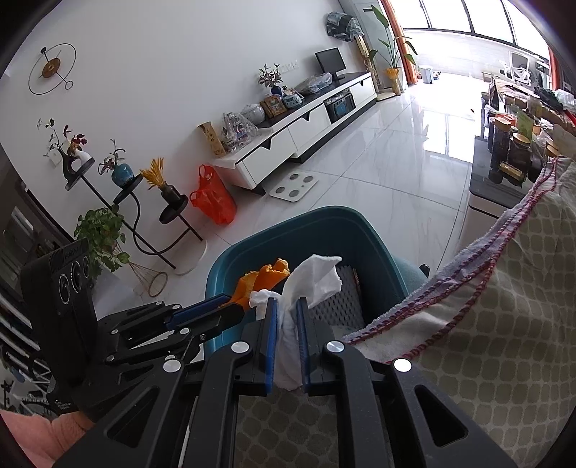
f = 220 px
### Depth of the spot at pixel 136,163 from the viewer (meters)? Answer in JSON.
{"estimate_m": 1.14}

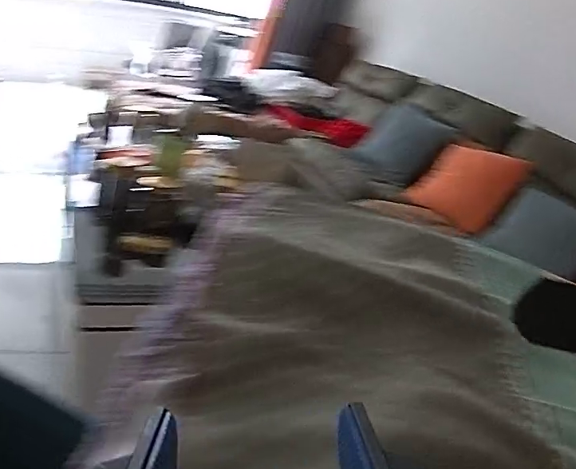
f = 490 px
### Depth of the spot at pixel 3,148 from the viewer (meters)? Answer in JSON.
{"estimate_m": 2.47}

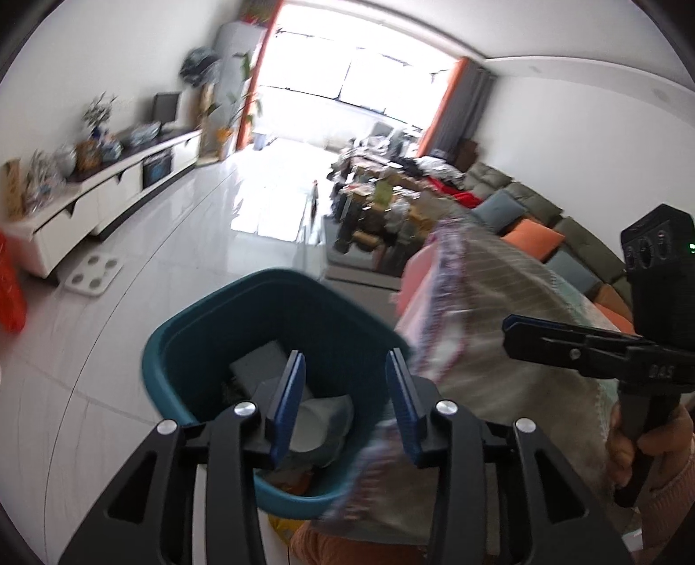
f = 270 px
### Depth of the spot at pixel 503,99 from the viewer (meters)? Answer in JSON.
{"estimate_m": 2.50}

